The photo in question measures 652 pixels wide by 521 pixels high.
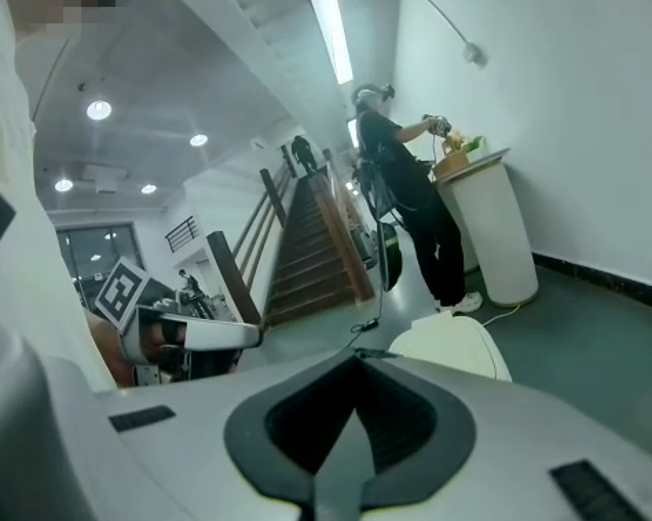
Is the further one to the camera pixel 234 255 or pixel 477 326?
pixel 234 255

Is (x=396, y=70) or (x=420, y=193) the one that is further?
(x=396, y=70)

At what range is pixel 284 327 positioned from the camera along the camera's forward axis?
2.49 metres

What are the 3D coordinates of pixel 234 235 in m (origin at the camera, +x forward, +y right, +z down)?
(2.966, -1.358, -0.352)

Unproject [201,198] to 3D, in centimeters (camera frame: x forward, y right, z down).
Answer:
(261.5, -174.0, -82.3)

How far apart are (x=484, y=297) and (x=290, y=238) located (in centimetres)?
337.2

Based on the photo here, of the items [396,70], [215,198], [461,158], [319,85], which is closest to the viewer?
[461,158]

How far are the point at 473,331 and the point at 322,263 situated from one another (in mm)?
2497

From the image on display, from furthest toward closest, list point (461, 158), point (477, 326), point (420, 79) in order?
point (420, 79), point (461, 158), point (477, 326)

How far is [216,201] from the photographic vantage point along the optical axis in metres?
2.88

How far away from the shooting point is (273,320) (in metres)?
2.71

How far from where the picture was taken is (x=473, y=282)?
4.314ft

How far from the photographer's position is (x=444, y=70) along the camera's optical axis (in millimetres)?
1021

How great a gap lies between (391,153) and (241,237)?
8.136 ft

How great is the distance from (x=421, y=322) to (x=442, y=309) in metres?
0.86

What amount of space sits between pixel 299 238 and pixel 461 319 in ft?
11.44

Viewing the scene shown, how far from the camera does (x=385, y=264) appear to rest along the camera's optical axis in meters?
1.18

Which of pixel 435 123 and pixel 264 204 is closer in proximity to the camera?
pixel 435 123

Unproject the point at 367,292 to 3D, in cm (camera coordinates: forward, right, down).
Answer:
(211.9, 43.3, 33.5)

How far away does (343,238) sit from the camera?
205.7cm

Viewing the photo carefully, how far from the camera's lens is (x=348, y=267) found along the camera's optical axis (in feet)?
6.87

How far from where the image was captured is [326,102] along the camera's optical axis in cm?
263.1

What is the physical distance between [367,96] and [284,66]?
4.835ft
